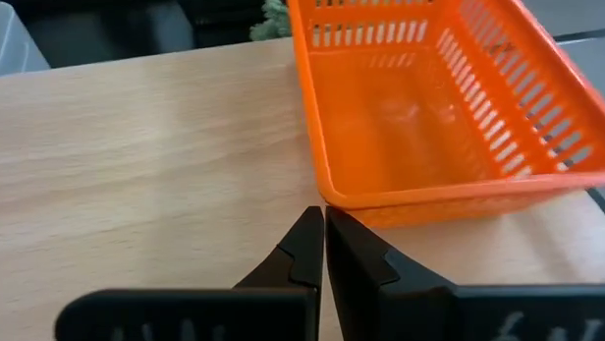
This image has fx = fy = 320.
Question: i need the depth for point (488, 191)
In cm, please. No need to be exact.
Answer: 11 centimeters.

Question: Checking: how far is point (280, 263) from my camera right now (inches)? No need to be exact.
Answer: 3 inches.

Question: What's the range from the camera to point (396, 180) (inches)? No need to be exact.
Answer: 7 inches.

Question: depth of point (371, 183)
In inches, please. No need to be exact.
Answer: 7 inches.

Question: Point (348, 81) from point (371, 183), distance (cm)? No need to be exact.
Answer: 8 centimeters.

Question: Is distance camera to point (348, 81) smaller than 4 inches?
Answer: No.

